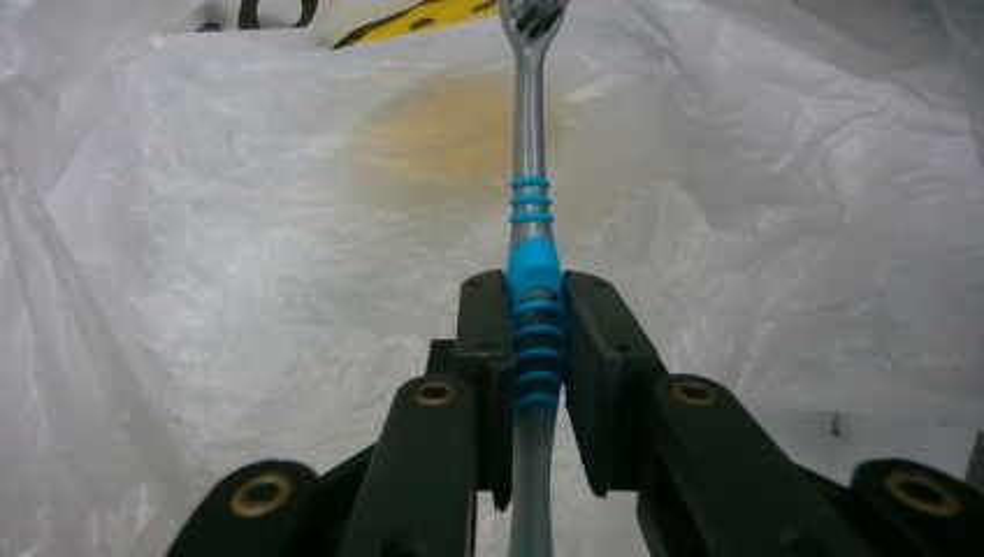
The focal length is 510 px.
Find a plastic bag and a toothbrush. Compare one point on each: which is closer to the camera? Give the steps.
Plastic bag: pixel (254, 205), depth ≈ 24.0 cm
Toothbrush: pixel (534, 261), depth ≈ 11.1 cm
Depths: 11.1 < 24.0
Closer to the camera: toothbrush
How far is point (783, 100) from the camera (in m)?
0.293
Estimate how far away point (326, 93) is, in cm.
28.0
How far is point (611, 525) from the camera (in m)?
0.179
